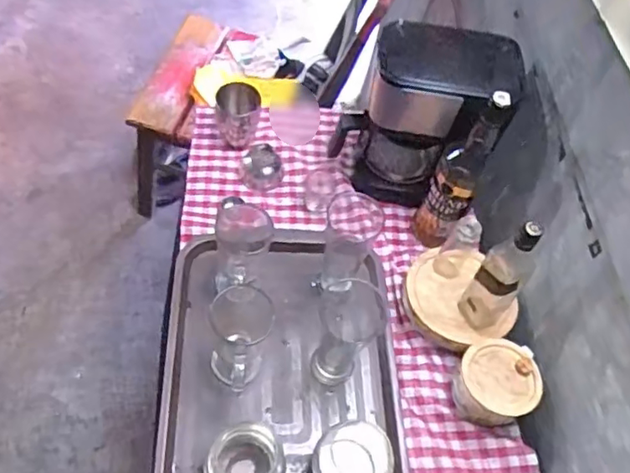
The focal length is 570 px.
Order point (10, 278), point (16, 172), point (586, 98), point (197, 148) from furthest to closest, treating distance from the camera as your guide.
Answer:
point (16, 172) > point (10, 278) > point (197, 148) > point (586, 98)

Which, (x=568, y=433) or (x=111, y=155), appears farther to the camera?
(x=111, y=155)

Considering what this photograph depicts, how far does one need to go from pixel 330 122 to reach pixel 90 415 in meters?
0.893

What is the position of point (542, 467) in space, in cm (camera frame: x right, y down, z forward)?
(28.2, 28.6, 72.7)

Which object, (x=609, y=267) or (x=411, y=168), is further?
(x=411, y=168)

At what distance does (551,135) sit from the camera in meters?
0.757

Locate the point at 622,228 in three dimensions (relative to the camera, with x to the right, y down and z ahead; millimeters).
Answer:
(326, -9, 623)

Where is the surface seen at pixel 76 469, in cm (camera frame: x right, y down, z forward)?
(-52.9, 51.5, 126.4)

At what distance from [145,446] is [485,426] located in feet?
2.773

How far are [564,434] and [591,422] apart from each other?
5.9 centimetres

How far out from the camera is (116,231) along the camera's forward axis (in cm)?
162.4

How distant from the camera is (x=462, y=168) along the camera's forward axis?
2.545ft

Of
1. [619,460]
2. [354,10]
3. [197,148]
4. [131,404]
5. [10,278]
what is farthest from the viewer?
[10,278]

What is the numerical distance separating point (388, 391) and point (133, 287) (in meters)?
0.954

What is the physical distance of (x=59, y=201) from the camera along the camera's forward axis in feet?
5.428

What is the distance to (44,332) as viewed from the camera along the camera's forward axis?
1.419m

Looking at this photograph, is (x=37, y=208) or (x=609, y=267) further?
(x=37, y=208)

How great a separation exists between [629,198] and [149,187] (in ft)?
4.341

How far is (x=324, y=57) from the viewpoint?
139.0cm

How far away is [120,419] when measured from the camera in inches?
52.23

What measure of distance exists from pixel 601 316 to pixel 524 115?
29.1 cm

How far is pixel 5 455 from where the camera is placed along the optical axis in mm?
1266

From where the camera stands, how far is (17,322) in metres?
1.429
